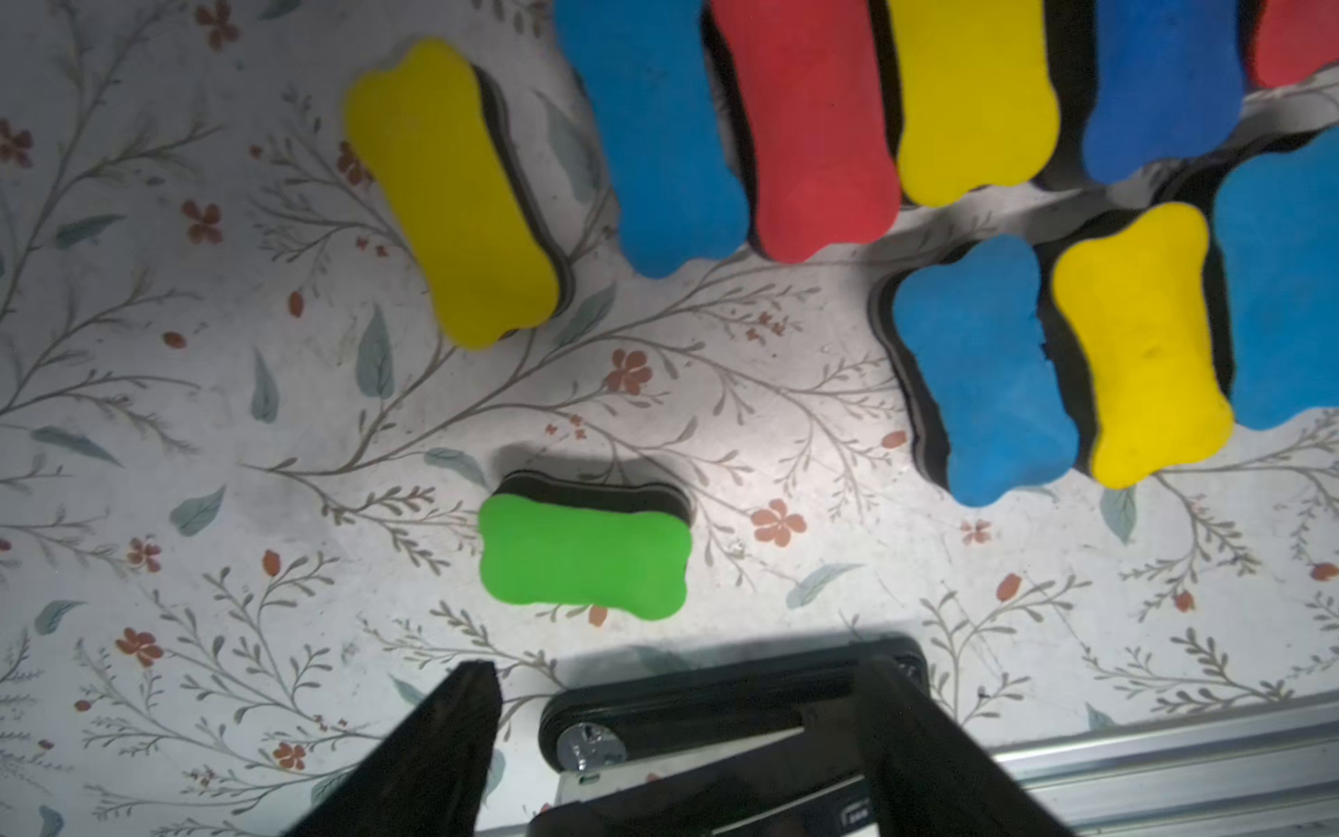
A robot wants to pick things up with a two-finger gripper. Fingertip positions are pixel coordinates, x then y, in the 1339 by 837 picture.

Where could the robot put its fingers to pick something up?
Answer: [[401, 251], [561, 170]]

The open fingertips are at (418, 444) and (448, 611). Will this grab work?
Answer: No

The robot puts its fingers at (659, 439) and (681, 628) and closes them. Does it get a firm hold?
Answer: Yes

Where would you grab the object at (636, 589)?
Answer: [[474, 533], [711, 557]]

